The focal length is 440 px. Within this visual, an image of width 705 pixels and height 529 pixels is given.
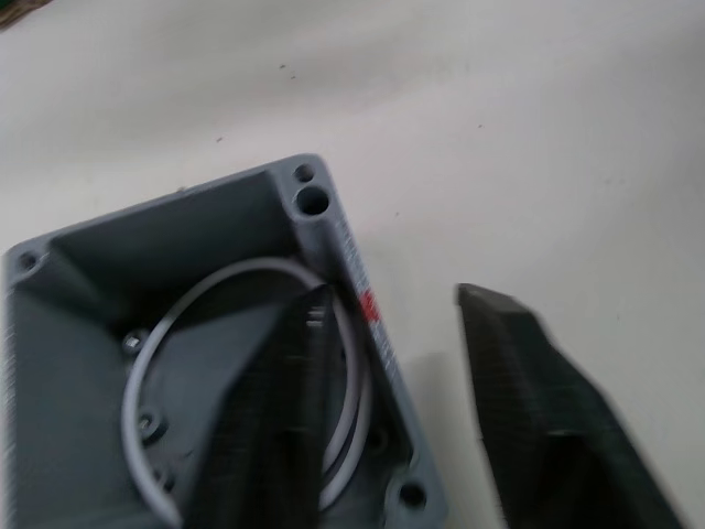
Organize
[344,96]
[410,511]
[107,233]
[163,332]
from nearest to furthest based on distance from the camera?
[410,511]
[107,233]
[163,332]
[344,96]

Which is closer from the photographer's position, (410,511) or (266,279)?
(410,511)

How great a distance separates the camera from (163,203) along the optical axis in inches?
3.66

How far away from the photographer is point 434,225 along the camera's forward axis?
0.126 meters

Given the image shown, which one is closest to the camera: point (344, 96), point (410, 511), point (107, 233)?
point (410, 511)

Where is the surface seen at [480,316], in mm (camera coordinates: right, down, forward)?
(24, 10, 82)

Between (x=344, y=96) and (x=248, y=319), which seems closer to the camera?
(x=248, y=319)

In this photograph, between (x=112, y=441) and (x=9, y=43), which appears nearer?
(x=112, y=441)

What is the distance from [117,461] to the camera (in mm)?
99

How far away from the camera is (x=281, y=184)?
0.305 feet

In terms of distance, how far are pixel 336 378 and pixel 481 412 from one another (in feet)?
0.111

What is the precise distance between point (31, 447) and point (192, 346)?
0.140ft

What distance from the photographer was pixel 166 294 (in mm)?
122

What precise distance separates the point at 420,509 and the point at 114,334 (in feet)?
0.294

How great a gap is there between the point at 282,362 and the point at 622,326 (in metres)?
0.090

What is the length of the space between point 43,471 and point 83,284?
4.1 cm

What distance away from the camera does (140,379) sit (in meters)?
0.112

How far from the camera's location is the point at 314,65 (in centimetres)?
16.1

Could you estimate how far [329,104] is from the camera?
15.2 centimetres

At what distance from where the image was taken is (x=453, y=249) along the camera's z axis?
4.79 inches

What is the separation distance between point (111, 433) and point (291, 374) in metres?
0.061

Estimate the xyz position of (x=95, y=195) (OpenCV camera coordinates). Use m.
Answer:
(-0.089, -0.023, 0.147)

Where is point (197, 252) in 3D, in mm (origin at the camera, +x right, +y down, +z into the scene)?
(-40, -3, 111)
